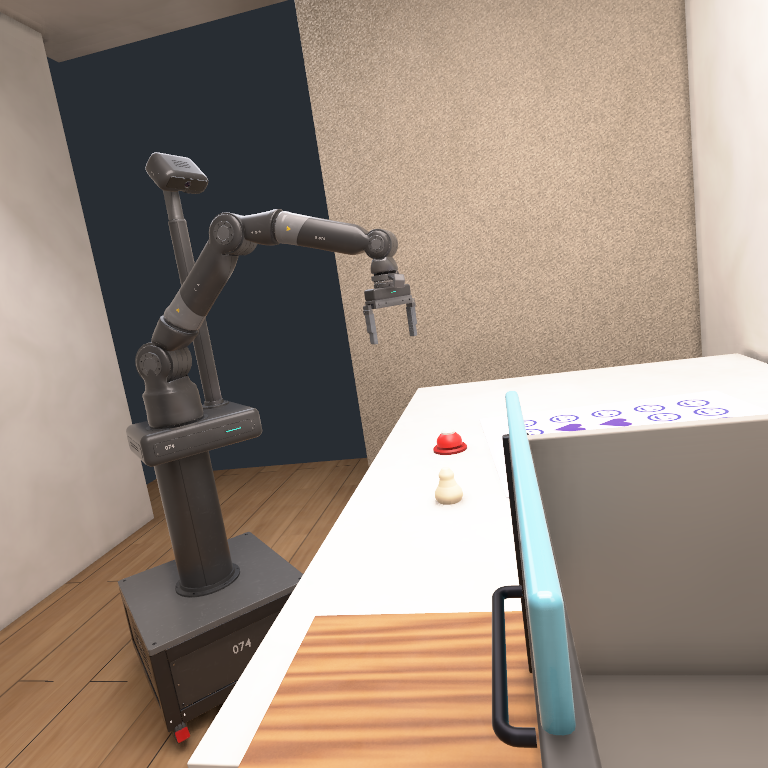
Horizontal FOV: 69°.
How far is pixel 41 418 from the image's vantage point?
2524mm

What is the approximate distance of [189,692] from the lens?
4.872 ft

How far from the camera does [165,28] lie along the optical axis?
291.1cm

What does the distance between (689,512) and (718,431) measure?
0.067 meters

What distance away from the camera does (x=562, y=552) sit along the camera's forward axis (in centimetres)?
45.4

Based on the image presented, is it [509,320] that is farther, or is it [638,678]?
[509,320]

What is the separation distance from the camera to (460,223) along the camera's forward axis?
2.349 m

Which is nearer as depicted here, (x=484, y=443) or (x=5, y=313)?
(x=484, y=443)

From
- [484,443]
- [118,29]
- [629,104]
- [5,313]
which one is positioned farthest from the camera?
[118,29]

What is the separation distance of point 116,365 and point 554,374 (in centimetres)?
234.0

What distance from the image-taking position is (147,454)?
4.894ft

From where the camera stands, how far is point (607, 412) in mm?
1405

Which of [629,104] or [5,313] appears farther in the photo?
[5,313]

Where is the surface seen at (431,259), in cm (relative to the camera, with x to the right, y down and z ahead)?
(20.5, -53.8, 240.1)

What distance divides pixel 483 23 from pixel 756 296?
1.451m

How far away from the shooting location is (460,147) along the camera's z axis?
7.513 ft

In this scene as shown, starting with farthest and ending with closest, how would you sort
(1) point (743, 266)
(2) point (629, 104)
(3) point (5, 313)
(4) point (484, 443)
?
1. (3) point (5, 313)
2. (2) point (629, 104)
3. (1) point (743, 266)
4. (4) point (484, 443)

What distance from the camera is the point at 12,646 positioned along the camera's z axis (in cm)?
209.2

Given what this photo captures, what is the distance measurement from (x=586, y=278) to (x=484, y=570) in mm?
1830

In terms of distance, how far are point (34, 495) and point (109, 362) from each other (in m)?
0.827

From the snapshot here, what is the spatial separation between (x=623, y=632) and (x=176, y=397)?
4.382 ft

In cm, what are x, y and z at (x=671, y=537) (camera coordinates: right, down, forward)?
(22.5, 12.0, 43.5)

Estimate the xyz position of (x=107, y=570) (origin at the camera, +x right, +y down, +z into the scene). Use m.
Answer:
(-1.306, 0.881, 2.624)
